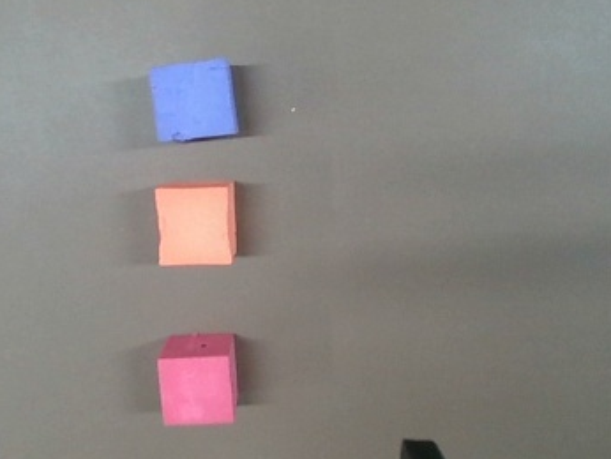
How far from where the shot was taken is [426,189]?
60.7 cm

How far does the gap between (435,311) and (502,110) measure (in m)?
0.184

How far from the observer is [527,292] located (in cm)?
62.5

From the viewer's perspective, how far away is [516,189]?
610mm

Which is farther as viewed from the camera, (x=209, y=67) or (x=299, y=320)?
(x=299, y=320)

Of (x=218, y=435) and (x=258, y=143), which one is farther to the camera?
(x=218, y=435)

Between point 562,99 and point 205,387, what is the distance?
15.24 inches

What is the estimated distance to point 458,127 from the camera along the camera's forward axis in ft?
1.966

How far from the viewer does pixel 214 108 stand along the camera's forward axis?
0.528m

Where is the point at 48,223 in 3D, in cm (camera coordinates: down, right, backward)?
(-0.6, -23.1, -59.5)

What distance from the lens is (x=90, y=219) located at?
0.597 m

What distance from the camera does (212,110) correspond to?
52.8 cm

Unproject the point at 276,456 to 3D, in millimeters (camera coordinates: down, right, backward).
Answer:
(211, -28, -640)

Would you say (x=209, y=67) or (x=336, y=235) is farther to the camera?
(x=336, y=235)

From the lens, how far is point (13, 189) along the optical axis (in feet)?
1.931

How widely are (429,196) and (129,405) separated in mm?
332

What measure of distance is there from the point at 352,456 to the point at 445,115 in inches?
12.62

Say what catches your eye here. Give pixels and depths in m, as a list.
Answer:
- pinkish-red cube (198, 378): 0.566 m
- orange block (198, 226): 0.545 m
- purple cube (195, 101): 0.526 m
